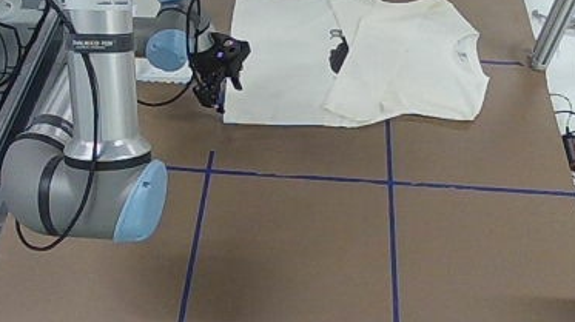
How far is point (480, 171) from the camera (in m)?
1.258
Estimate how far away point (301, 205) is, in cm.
120.2
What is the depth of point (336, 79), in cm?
140.3
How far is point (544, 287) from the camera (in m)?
1.096
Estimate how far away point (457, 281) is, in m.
1.104
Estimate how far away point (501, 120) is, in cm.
134.7
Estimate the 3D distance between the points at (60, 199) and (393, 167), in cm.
74.2
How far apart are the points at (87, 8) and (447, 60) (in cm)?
101.9
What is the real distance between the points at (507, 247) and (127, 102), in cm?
80.6
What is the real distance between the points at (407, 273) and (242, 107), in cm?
55.4
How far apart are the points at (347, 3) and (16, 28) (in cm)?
173.5
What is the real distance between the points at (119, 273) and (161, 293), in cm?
9.7
